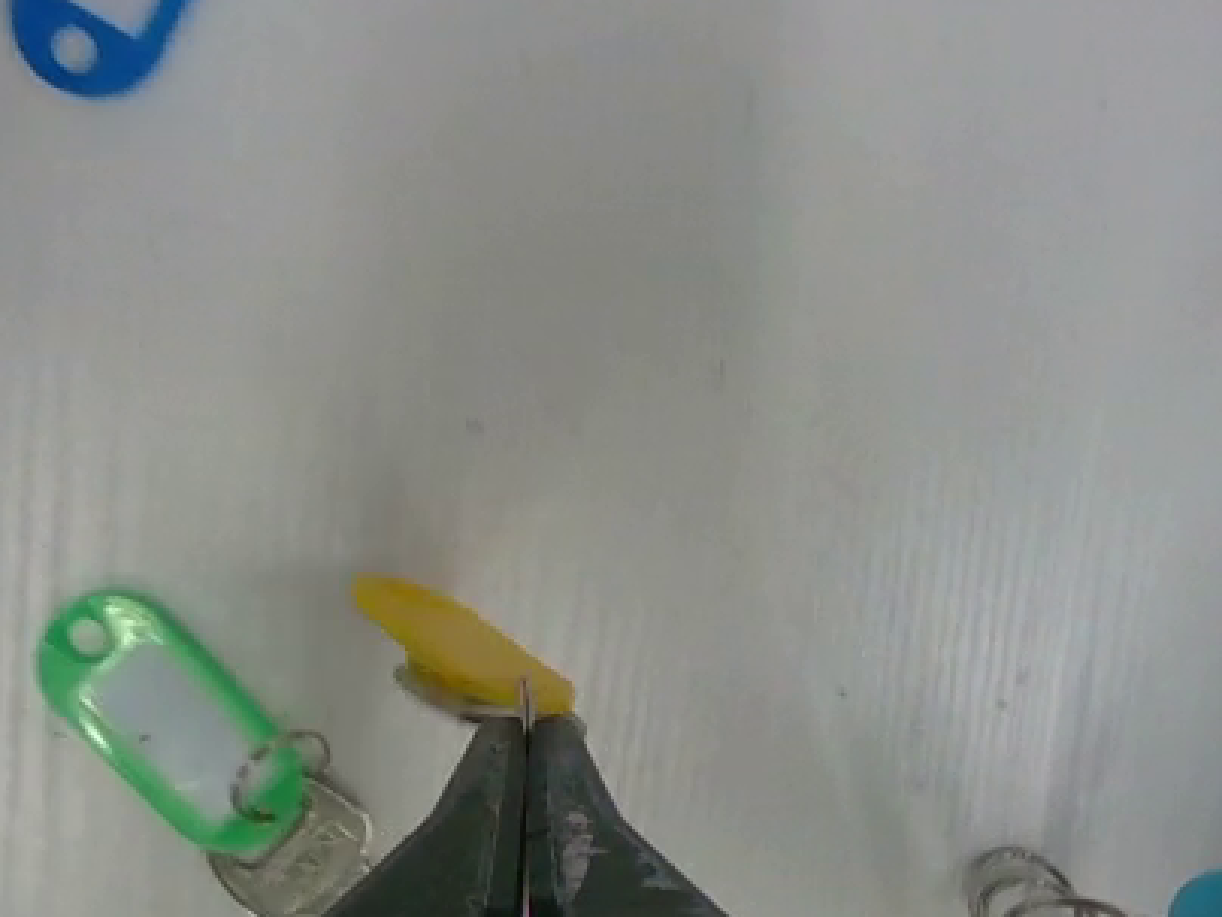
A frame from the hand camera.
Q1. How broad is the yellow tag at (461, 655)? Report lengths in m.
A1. 0.013 metres.

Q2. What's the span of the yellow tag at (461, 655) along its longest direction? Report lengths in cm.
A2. 4.0 centimetres.

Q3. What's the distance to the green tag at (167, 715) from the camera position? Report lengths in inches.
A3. 7.3 inches.

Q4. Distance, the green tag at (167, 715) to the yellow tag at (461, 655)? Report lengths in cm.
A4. 4.7 centimetres.

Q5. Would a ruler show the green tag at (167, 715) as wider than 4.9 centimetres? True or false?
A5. False.

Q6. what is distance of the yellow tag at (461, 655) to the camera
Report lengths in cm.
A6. 19.2 centimetres.

